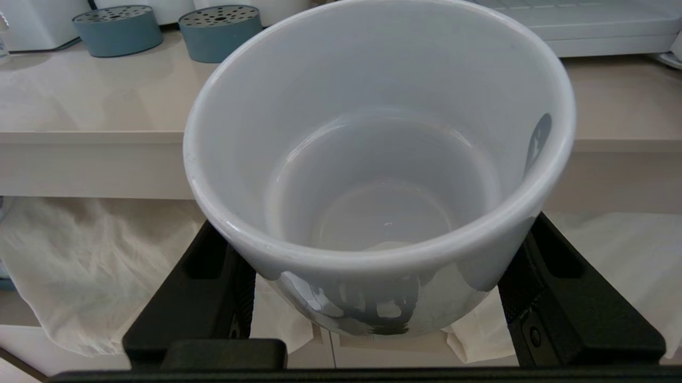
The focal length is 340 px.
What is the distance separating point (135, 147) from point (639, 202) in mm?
548

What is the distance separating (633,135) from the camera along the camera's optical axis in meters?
0.320

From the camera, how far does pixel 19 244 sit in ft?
2.381

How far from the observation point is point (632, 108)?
353 millimetres

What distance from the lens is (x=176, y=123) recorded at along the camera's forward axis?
1.215 feet

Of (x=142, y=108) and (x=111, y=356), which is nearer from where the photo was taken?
(x=142, y=108)

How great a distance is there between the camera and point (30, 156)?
0.400 meters

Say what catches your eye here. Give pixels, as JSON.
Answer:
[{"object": "cup", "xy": [378, 159]}]

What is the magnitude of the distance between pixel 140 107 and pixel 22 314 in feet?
2.320

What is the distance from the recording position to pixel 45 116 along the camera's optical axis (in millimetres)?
397

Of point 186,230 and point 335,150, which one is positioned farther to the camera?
point 186,230

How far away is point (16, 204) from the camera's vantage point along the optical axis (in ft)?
2.410

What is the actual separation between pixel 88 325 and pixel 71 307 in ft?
0.188

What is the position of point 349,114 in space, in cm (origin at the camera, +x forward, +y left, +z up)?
(12.2, -0.2, 2.7)

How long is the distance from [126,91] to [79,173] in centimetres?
11.7

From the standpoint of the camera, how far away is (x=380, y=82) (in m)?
0.117

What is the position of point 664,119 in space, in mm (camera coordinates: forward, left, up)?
(336, -312, 69)

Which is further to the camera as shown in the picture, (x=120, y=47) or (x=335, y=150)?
(x=120, y=47)
